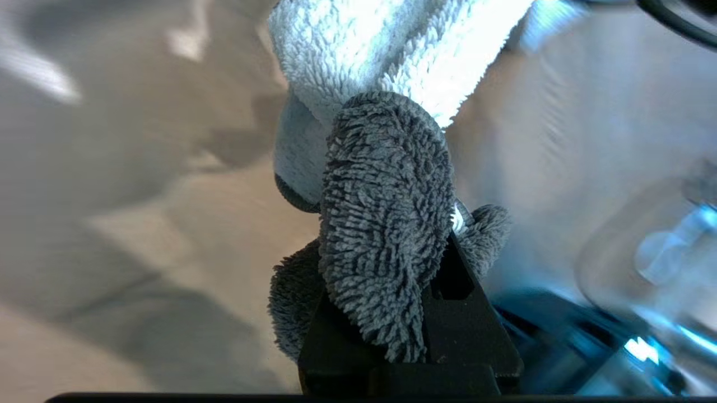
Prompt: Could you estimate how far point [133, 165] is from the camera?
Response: About 334 millimetres

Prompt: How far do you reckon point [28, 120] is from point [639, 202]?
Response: About 929 millimetres

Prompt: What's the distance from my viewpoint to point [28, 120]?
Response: About 285 millimetres

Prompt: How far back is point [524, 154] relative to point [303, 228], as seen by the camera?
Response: About 181 millimetres

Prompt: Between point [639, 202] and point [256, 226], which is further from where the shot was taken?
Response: Point [639, 202]

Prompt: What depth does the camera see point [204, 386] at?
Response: About 458 millimetres

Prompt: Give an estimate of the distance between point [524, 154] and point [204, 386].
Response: About 608 millimetres

